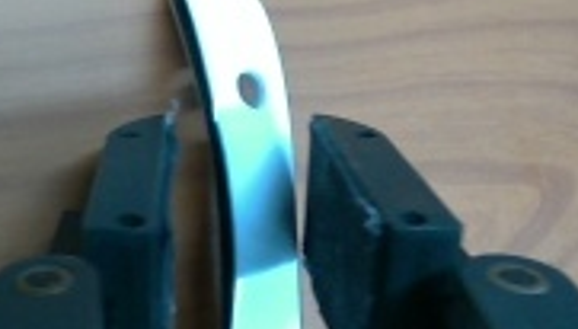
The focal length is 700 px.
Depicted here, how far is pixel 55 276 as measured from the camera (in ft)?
0.230

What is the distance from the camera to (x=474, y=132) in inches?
6.27

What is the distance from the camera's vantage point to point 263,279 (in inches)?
3.91

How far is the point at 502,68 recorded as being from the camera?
0.543 ft

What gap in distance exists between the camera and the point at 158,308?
0.249 feet

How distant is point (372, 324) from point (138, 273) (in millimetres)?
28

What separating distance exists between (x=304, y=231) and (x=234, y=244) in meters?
0.012

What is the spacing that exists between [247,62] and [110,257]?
3.8 cm

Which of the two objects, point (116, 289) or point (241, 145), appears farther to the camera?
point (241, 145)

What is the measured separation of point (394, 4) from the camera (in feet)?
0.462

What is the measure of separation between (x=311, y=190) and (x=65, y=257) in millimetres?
41

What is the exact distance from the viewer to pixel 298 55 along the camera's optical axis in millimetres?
125

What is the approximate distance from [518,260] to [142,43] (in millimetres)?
61

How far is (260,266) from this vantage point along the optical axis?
9.9cm

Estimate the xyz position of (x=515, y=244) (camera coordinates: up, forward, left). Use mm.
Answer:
(-19, 171, -52)

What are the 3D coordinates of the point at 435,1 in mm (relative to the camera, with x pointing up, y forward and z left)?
(34, 149, -29)

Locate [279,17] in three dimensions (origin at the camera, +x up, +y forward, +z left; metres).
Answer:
(0.025, 0.122, 0.002)

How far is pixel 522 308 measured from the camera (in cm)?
7.3

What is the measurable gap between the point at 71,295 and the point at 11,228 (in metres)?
0.030
